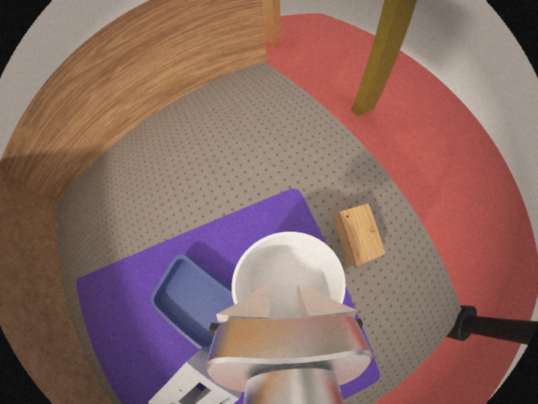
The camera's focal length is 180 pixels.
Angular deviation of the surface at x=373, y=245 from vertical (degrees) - 90 deg
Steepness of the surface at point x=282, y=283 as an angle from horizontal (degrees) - 0 deg
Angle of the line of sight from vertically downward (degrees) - 20 deg
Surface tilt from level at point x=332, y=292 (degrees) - 87 deg
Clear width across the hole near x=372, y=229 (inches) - 0.4in
